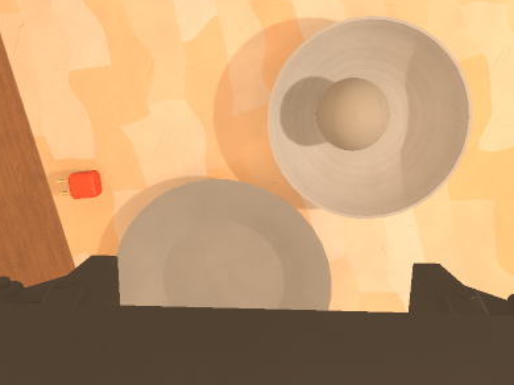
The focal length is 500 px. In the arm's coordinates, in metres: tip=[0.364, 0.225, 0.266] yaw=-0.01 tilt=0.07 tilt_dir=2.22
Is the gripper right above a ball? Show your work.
Ball: at (352, 114)
Where the gripper would land: (281, 140)
Gap right in the picture ≈ 0.060 m
Gap up in the picture ≈ 0.030 m
Picture right, in the arm's axes = (cos(yaw), sin(yaw)) = (cos(-0.01), sin(-0.01)) = (1.000, -0.010)
Picture up, in the arm's axes = (-sin(yaw), cos(yaw)) = (0.010, 1.000)
Move = gap right × picture right + gap up × picture up = 0.060 × (1.000, -0.010) + 0.030 × (0.010, 1.000) = (0.060, 0.029) m
New position = tip + move = (0.364, 0.225) + (0.060, 0.029) = (0.424, 0.254) m
Length of the move = √(0.060² + 0.029²) = 0.067 m
Lined up (within 0.02 m)? 0.067 ≥ 0.02, so no
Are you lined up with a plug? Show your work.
Plug: at (83, 185)
Where the gripper would land: (281, 140)
Gap right in the picture ≈ -0.198 m
Gap up in the picture ≈ -0.052 m
Picture right, in the arm's axes = (cos(yaw), sin(yaw)) = (cos(-0.01), sin(-0.01)) = (1.000, -0.010)
Picture up, in the arm's axes = (-sin(yaw), cos(yaw)) = (0.010, 1.000)
Move = gap right × picture right + gap up × picture up = -0.198 × (1.000, -0.010) + (-0.052) × (0.010, 1.000) = (-0.199, -0.050) m
New position = tip + move = (0.364, 0.225) + (-0.199, -0.050) = (0.165, 0.175) m
Length of the move = √((-0.199)² + (-0.050)²) = 0.205 m
Lined up (within 0.02 m)? 0.205 ≥ 0.02, so no
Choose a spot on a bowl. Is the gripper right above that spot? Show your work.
Bowl: at (410, 135)
Where the gripper would land: (281, 140)
Gap right in the picture ≈ 0.127 m
Gap up in the picture ≈ 0.006 m
Picture right, in the arm's axes = (cos(yaw), sin(yaw)) = (cos(-0.01), sin(-0.01)) = (1.000, -0.010)
Picture up, in the arm's axes = (-sin(yaw), cos(yaw)) = (0.010, 1.000)
Move = gap right × picture right + gap up × picture up = 0.127 × (1.000, -0.010) + 0.006 × (0.010, 1.000) = (0.127, 0.005) m
New position = tip + move = (0.364, 0.225) + (0.127, 0.005) = (0.491, 0.230) m
Length of the move = √(0.127² + 0.005²) = 0.127 m
Lined up (within 0.02 m)? 0.127 ≥ 0.02, so no
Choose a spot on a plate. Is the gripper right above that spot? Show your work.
Plate: at (223, 251)
Where the gripper would land: (281, 140)
Gap right in the picture ≈ -0.059 m
Gap up in the picture ≈ -0.123 m
Picture right, in the arm's axes = (cos(yaw), sin(yaw)) = (cos(-0.01), sin(-0.01)) = (1.000, -0.010)
Picture up, in the arm's axes = (-sin(yaw), cos(yaw)) = (0.010, 1.000)
Move = gap right × picture right + gap up × picture up = -0.059 × (1.000, -0.010) + (-0.123) × (0.010, 1.000) = (-0.060, -0.122) m
New position = tip + move = (0.364, 0.225) + (-0.060, -0.122) = (0.304, 0.103) m
Length of the move = √((-0.060)² + (-0.122)²) = 0.136 m
Lined up (within 0.02 m)? 0.136 ≥ 0.02, so no
